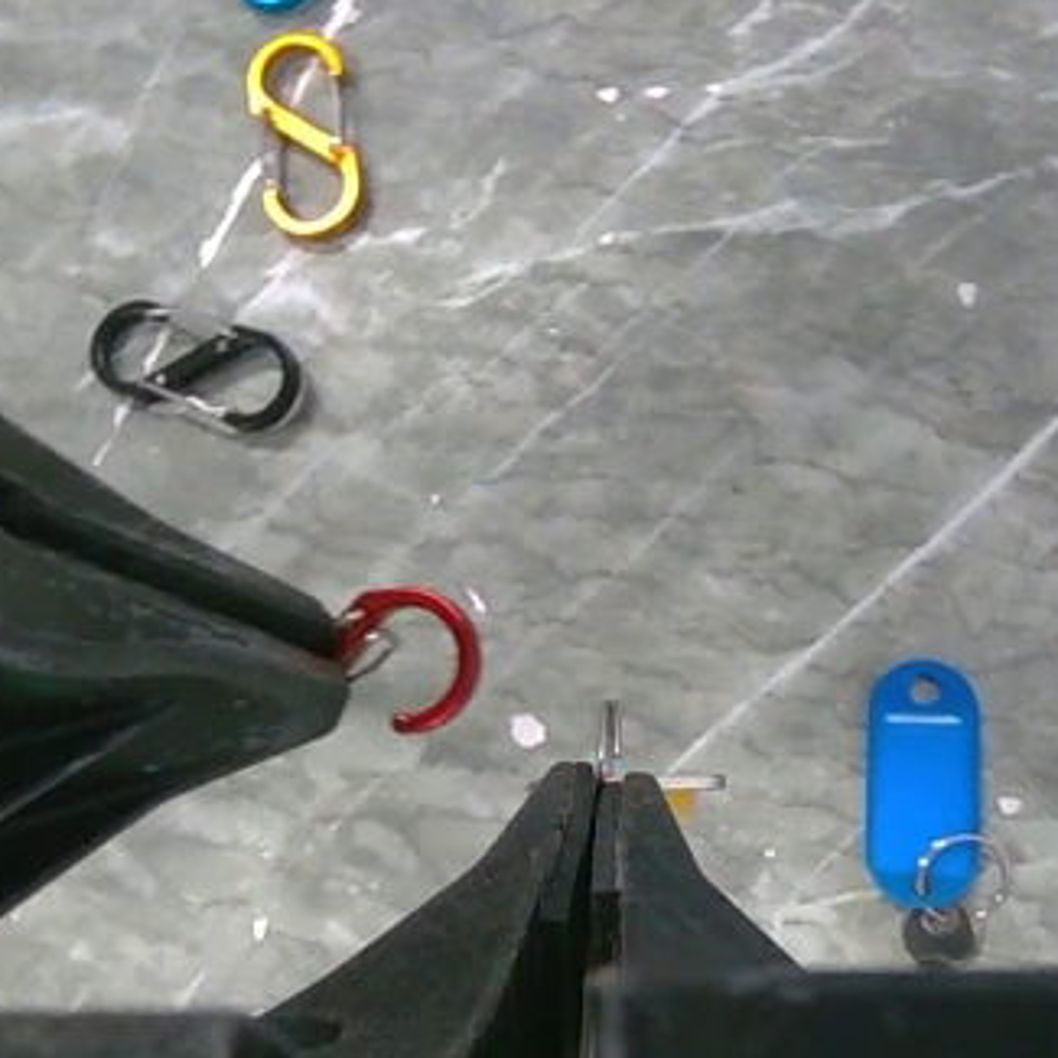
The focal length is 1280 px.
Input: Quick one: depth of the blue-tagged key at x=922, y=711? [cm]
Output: Close to 25.5 centimeters.
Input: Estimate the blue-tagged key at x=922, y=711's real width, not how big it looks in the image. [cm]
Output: Looks like 2.2 centimeters.
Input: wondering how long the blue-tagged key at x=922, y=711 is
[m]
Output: That's around 0.048 meters.
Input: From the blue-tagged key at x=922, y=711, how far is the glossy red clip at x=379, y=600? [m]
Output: About 0.115 meters apart.
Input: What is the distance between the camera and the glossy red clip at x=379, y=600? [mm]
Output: The depth is 194 millimeters.
